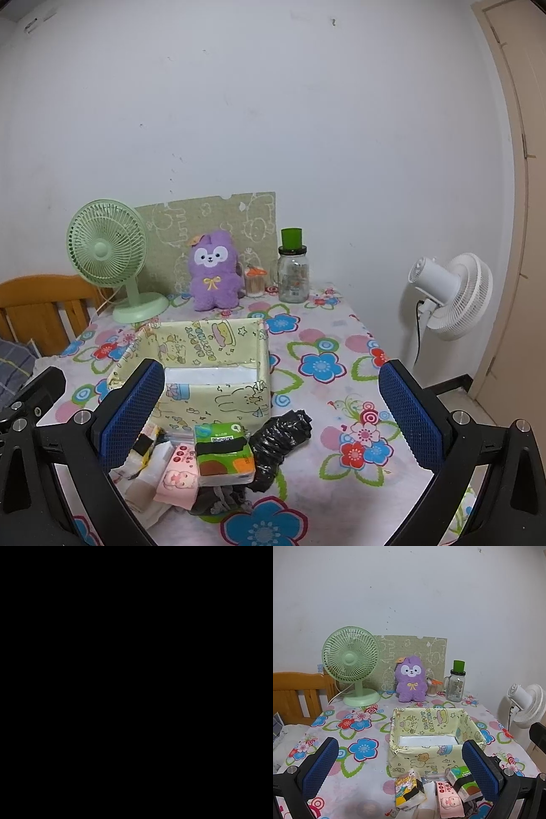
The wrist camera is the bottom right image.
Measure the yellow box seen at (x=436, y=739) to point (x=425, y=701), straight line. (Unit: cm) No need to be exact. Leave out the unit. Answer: 27
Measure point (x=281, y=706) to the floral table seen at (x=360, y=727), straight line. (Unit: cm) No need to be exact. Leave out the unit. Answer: 71
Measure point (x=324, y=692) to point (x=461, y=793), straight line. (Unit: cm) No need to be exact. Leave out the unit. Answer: 79
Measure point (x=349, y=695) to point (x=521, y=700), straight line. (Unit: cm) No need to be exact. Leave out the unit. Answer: 90
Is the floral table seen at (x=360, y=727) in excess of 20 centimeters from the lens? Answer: Yes.
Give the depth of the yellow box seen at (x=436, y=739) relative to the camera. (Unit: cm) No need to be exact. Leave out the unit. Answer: 38
